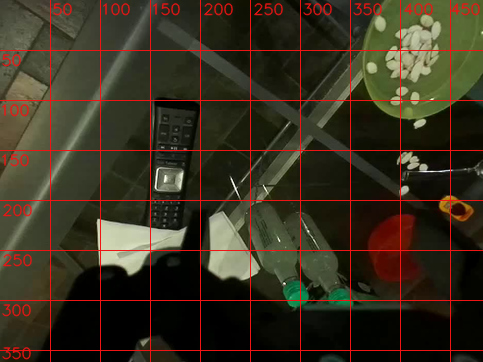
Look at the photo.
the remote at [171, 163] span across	4.6 cm
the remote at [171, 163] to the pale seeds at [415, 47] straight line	33.3 cm
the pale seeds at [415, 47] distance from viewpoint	47.0 cm
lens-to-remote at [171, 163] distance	45.3 cm
